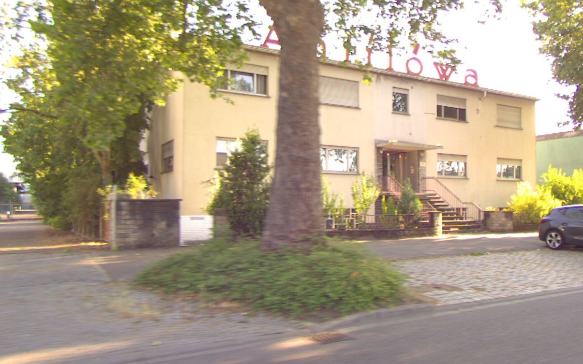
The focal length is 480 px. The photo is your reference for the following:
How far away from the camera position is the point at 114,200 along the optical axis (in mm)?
14274

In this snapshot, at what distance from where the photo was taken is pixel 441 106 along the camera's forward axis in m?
30.8

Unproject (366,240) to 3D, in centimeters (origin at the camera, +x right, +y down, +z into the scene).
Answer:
(280, 209, 1754)

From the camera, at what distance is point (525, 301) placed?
295 inches

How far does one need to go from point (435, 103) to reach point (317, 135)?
802 inches

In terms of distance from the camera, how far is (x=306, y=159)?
785 centimetres

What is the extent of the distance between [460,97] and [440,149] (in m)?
3.57

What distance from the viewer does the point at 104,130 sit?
1183cm

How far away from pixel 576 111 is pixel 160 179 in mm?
19184

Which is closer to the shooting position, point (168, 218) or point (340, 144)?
point (168, 218)

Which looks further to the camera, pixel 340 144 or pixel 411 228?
pixel 340 144

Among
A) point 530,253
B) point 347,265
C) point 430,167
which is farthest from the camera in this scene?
point 430,167

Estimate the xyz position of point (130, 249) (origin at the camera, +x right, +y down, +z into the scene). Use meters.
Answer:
(-4.64, 1.87, 14.01)

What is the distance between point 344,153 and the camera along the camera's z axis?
23.7 meters

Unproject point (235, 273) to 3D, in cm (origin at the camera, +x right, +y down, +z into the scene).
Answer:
(-88, 140, 760)

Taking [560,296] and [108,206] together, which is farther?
[108,206]

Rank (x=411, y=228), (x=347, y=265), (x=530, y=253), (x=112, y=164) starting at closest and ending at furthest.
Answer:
(x=347, y=265) < (x=530, y=253) < (x=411, y=228) < (x=112, y=164)

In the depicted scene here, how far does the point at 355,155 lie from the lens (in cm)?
2399

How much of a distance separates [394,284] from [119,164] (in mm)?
16370

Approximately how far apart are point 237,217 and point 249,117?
273 inches

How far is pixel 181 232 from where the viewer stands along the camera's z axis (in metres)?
14.8

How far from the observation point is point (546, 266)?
36.2ft

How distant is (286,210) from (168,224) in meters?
7.65
